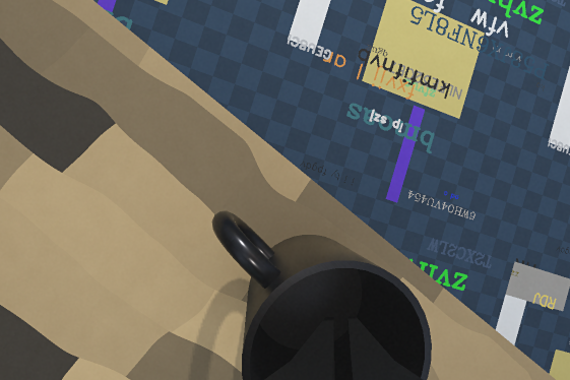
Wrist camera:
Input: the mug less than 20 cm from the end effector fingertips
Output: Yep
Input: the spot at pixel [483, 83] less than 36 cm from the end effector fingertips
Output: Yep
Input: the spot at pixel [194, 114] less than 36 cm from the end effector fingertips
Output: Yep
